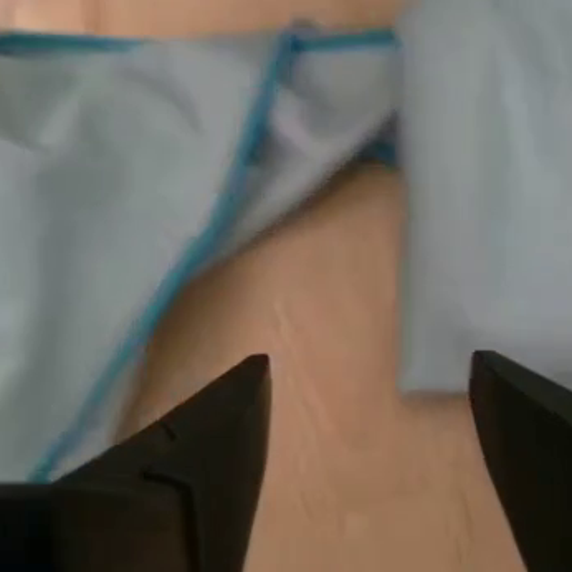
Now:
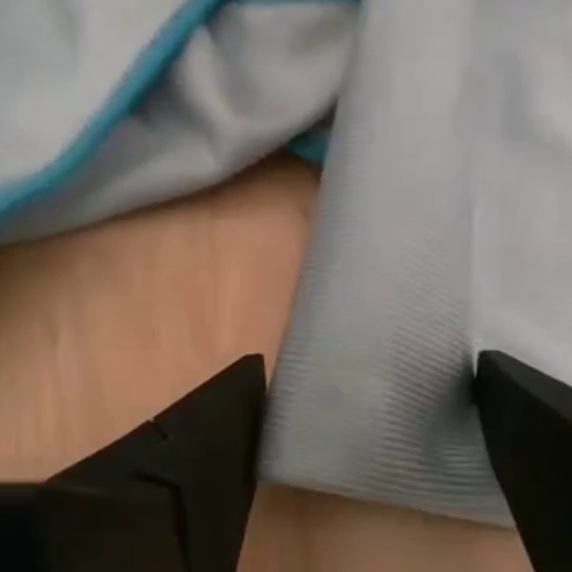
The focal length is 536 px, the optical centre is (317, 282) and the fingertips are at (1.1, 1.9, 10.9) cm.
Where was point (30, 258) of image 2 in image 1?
[227, 275]
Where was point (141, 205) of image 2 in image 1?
[272, 223]
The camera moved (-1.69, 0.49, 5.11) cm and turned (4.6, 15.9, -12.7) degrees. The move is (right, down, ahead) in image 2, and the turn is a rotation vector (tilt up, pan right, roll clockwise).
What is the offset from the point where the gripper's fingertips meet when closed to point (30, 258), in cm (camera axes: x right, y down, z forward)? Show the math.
Match in image 1: (227, 275)
Lens distortion: small
Corrected for the turn = (227, 275) rotated by (-4.6, -15.9, 12.7) degrees = (62, 280)
Disparity in x = 62 - 30 = 32 px
Pixels from centre = 62 - 317 = -255 px
Depth = (focal length * move right - pixels from centre * move ahead) / disparity = (536 * (-1.69) - (-255) * 5.11) / 32 = (-905.84 - (-1303.05)) / 32 = 397.21 / 32 = 12.4 cm
Right of the camera = (x - centre x) * depth / focal length = (30 - 317) * 12.4 / 536 = -6.6 cm
Down from the camera = (y - centre y) * depth / focal length = (258 - 282) * 12.4 / 536 = -0.6 cm
Offset = (right, down, depth) - fingertips = (-6.6, -0.6, 12.4) - (1.1, 1.9, 10.9) = (-7.7, -2.5, 1.5) cm
Between the fingers? no
